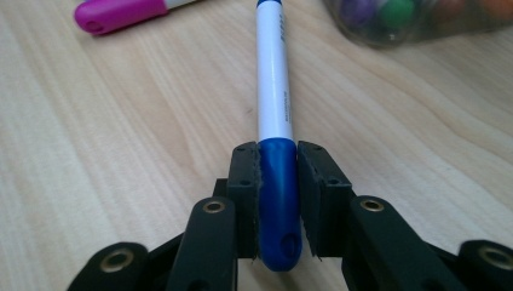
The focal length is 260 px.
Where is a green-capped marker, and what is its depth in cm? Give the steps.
Position in the image: (391, 15)
Endpoints: (378, 14), (413, 14)
Size in the image = 413 - 378 = 35 px
Real size ≈ 1.6 cm
Depth = focal length * real size / size in the image = 260 * 1.6 / 35 = 11.9 cm
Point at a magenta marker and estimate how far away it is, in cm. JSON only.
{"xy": [102, 15], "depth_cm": 13.7}
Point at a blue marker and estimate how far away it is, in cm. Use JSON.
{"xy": [278, 197], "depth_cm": 8.5}
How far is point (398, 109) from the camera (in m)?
0.126
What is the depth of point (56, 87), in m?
0.134
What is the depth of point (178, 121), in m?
0.125
